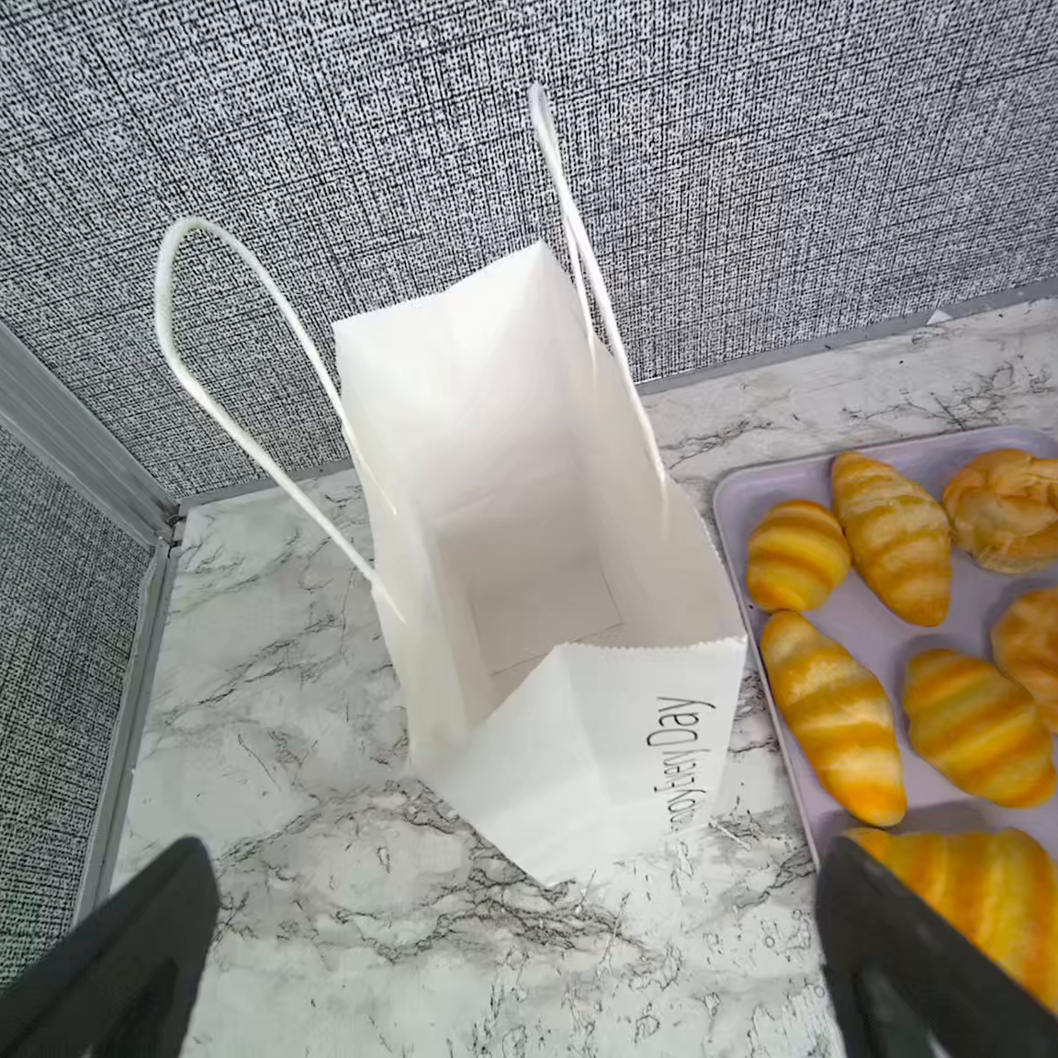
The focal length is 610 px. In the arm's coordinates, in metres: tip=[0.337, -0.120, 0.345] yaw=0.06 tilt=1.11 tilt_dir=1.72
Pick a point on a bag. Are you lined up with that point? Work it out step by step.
Bag: at (593, 746)
Where the gripper would land if lowered straight down: (598, 970)
Gap right in the image ≈ 0.013 m
Gap up in the image ≈ 0.060 m
Image right, in the arm's axes = (cos(yaw), sin(yaw)) = (cos(0.06), sin(0.06)) = (0.998, 0.060)
Image up, in the arm's axes = (-sin(yaw), cos(yaw)) = (-0.060, 0.998)
Move = gap right × image right + gap up × image up = 0.013 × (0.998, 0.060) + 0.060 × (-0.060, 0.998) = (0.009, 0.061) m
New position = tip + move = (0.337, -0.120) + (0.009, 0.061) = (0.346, -0.059) m
Distance to move = √(0.009² + 0.061²) = 0.062 m
Lined up (within 0.02 m)? 0.062 ≥ 0.02, so no
